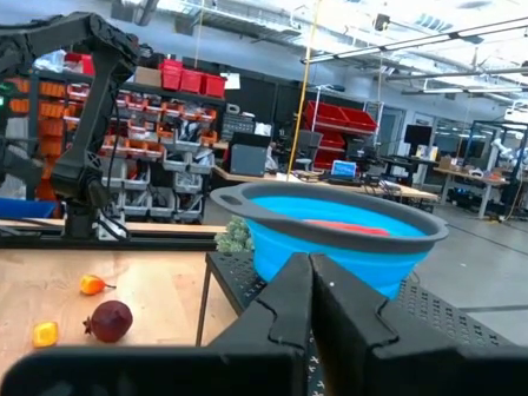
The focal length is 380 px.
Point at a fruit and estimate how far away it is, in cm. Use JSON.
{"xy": [109, 323], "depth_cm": 45.0}
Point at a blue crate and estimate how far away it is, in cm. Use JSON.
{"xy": [1, 208], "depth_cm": 222.7}
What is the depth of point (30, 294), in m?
0.54
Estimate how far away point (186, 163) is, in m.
2.39
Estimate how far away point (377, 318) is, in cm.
6.7
